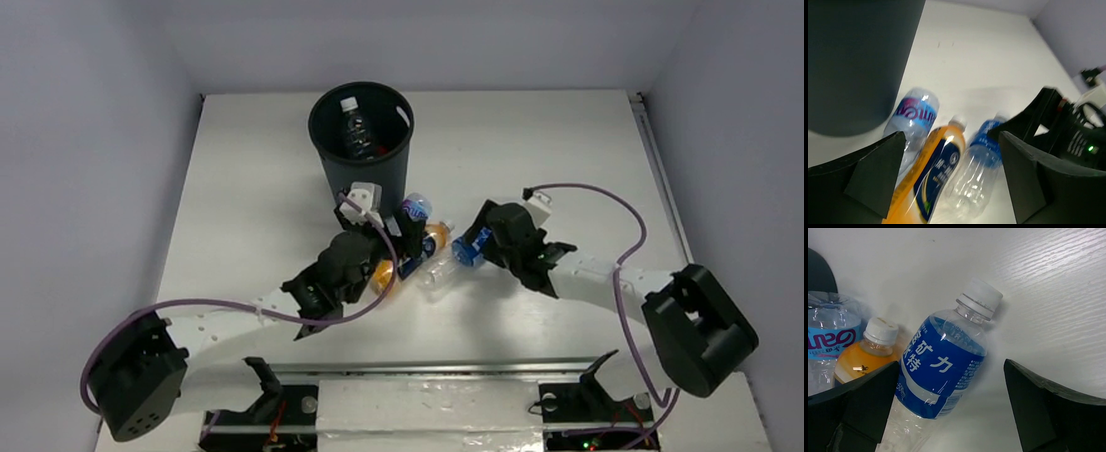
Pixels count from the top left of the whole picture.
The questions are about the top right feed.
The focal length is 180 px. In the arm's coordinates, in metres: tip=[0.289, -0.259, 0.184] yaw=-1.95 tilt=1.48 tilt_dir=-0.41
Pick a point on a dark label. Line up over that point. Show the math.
Dark label: at (933, 173)
Where the gripper would land: (921, 172)
Gap right in the image ≈ 0.016 m
Gap up in the image ≈ 0.001 m
Image right, in the arm's axes = (cos(yaw), sin(yaw)) = (cos(-1.95), sin(-1.95)) = (-0.370, -0.929)
Image up, in the arm's axes = (-sin(yaw), cos(yaw)) = (0.929, -0.370)
Move = gap right · image right + gap up · image up = 0.016 · (-0.370, -0.929) + 0.001 · (0.929, -0.370) = (-0.005, -0.015) m
New position = tip + move = (0.289, -0.259) + (-0.005, -0.015) = (0.284, -0.274) m
Distance to move = √((-0.005)² + (-0.015)²) = 0.016 m
Lined up already (within 0.02 m)? 0.016 < 0.02, so yes
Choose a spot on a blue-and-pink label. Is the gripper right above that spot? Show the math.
Blue-and-pink label: at (915, 112)
Where the gripper would land: (921, 172)
Gap right in the image ≈ -0.022 m
Gap up in the image ≈ 0.082 m
Image right, in the arm's axes = (cos(yaw), sin(yaw)) = (cos(-1.95), sin(-1.95)) = (-0.370, -0.929)
Image up, in the arm's axes = (-sin(yaw), cos(yaw)) = (0.929, -0.370)
Move = gap right · image right + gap up · image up = -0.022 · (-0.370, -0.929) + 0.082 · (0.929, -0.370) = (0.084, -0.010) m
New position = tip + move = (0.289, -0.259) + (0.084, -0.010) = (0.373, -0.269) m
Distance to move = √(0.084² + (-0.010)²) = 0.085 m
Lined up (within 0.02 m)? 0.085 ≥ 0.02, so no
